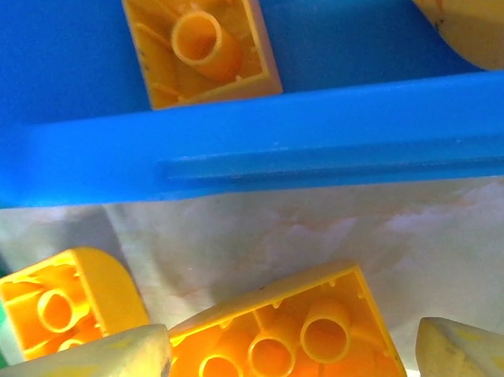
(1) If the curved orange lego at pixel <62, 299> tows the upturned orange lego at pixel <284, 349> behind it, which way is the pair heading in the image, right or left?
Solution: left
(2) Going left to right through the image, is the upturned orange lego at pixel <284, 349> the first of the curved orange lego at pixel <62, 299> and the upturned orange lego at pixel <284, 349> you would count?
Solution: no
